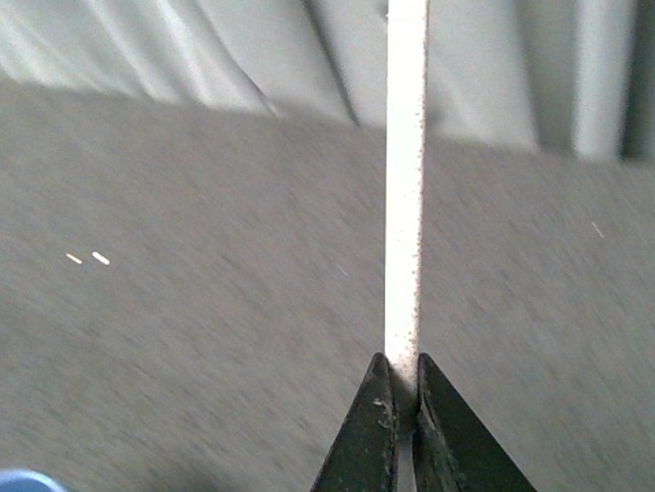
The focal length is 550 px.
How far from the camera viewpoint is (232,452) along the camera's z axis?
29.2cm

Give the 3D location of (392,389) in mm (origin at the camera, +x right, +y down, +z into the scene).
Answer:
(11, 25, 95)

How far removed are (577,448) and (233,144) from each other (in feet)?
1.03

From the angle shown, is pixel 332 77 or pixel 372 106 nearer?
pixel 372 106

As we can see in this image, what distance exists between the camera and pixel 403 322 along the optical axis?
94 mm

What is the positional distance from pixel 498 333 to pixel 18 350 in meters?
0.32

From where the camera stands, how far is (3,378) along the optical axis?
0.37m

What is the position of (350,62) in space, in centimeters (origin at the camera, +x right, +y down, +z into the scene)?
(1.8, -14.6, 43.3)

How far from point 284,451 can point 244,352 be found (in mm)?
66

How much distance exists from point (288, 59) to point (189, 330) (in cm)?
23.4

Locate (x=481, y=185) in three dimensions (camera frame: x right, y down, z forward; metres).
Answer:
(0.097, -0.038, 0.341)

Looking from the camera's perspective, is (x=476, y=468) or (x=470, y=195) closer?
(x=476, y=468)

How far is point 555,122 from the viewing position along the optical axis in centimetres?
35.0

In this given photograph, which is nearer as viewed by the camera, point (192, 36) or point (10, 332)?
point (10, 332)

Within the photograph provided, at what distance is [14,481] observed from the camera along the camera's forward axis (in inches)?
8.39

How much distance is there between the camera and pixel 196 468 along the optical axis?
293 millimetres

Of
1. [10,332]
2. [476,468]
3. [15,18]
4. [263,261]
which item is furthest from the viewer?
[15,18]

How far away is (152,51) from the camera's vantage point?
20.59 inches

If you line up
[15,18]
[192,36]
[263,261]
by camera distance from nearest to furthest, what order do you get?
[263,261] < [192,36] < [15,18]

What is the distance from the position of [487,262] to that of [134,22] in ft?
1.30

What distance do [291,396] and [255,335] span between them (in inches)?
1.87

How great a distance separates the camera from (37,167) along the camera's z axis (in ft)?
1.63

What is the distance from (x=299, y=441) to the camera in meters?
0.28
